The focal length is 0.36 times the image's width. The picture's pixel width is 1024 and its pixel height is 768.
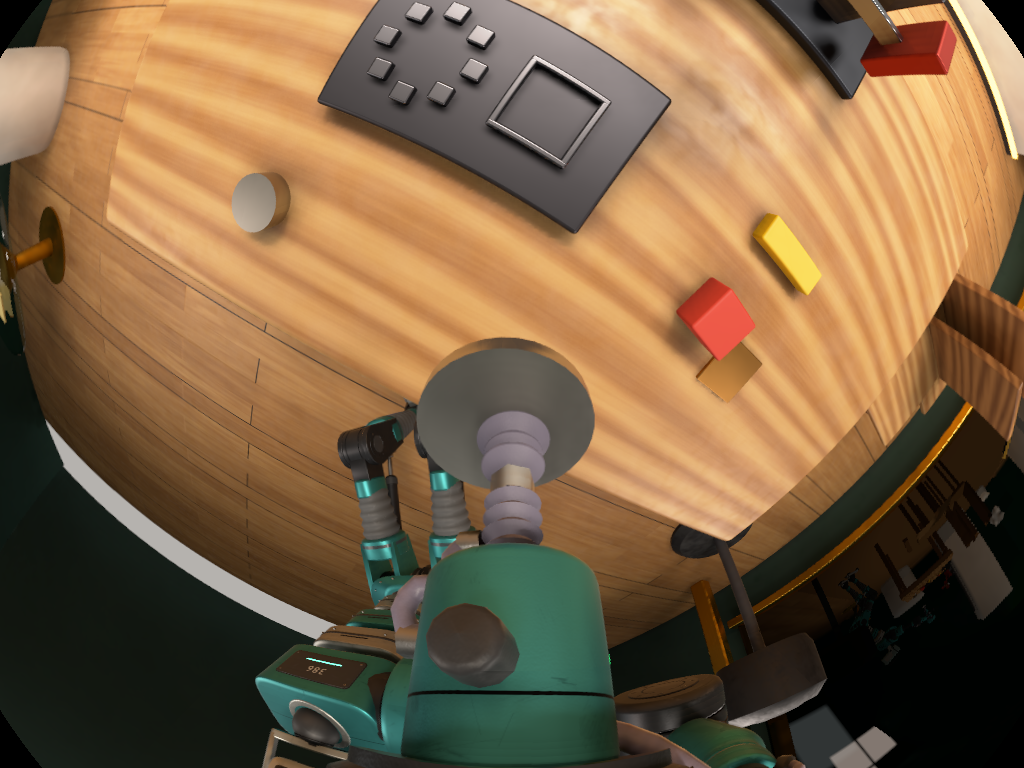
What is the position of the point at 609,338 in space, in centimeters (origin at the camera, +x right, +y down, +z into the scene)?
(9.0, -4.2, 32.8)

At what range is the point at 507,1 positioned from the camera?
0.160m

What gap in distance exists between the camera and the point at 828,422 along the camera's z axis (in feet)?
1.251

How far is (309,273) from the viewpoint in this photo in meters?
0.295

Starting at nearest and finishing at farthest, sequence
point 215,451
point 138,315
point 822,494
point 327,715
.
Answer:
point 327,715
point 138,315
point 215,451
point 822,494

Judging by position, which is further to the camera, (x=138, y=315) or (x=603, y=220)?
(x=138, y=315)

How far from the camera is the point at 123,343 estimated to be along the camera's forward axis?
44.20 inches

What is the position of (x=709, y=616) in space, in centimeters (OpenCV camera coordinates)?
(126.3, 148.7, 177.1)

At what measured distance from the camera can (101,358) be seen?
116.6 centimetres

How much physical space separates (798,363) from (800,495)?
1953 mm

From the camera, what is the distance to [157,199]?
23.4 centimetres

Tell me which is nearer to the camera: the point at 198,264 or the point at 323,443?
the point at 198,264

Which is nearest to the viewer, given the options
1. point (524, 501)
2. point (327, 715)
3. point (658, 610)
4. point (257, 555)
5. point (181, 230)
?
point (524, 501)

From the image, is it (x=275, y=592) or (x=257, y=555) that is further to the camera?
(x=275, y=592)

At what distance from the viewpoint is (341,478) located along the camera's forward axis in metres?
1.493

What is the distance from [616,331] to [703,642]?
2908 millimetres

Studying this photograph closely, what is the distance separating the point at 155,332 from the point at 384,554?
5.014 ft

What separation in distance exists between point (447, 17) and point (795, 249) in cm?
34.8

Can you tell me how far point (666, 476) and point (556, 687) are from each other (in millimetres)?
430

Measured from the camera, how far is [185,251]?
27.1 cm

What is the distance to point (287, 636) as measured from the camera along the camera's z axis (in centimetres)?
283.8

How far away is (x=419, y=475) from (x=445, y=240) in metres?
1.320

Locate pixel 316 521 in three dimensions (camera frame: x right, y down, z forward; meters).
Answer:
(-1.058, 0.744, 1.691)
